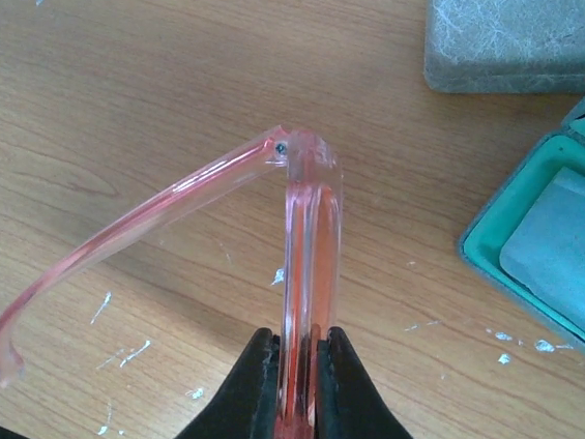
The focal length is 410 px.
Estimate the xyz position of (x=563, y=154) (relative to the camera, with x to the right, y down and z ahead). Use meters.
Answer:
(0.108, -0.026, 0.159)

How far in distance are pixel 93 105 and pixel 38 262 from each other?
9.1 cm

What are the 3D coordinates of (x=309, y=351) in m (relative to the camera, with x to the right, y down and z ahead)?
(0.003, 0.028, 0.086)

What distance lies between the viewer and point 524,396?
167 millimetres

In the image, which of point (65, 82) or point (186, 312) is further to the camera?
point (65, 82)

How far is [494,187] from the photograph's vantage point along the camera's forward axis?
17.6 cm

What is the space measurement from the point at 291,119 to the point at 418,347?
4.72 inches

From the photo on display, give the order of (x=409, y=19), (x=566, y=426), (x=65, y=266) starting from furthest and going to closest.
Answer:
(x=65, y=266), (x=409, y=19), (x=566, y=426)

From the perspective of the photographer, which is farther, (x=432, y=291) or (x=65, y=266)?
(x=65, y=266)

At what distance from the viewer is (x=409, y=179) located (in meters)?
0.18

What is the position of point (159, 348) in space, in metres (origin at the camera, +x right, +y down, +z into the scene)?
(-0.065, 0.063, 0.201)

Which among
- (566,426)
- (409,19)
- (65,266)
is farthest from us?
(65,266)

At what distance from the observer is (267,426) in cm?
7.0

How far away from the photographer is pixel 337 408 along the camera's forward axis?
2.46 inches

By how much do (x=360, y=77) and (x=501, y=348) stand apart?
13.6 centimetres

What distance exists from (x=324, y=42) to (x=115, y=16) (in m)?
0.12

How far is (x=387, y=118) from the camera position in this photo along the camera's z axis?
0.19 metres

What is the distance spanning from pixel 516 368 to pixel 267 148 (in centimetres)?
14.6

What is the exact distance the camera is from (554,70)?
149 mm

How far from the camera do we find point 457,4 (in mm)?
152

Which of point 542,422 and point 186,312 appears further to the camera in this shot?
point 186,312

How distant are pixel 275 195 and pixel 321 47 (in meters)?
0.08

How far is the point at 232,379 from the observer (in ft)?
0.23
